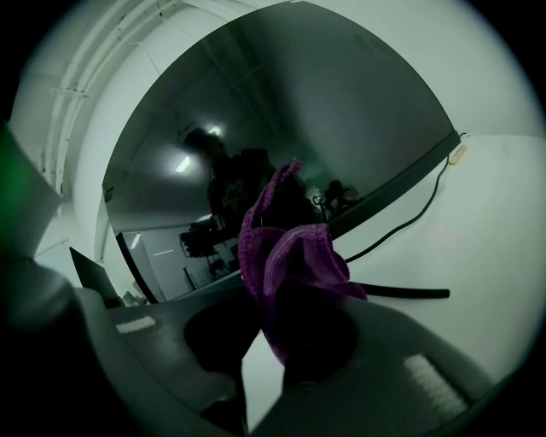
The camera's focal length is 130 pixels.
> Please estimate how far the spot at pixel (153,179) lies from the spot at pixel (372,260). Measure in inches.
13.5 inches
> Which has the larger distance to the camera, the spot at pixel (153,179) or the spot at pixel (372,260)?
the spot at pixel (372,260)
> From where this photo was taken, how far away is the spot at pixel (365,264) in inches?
6.6 inches
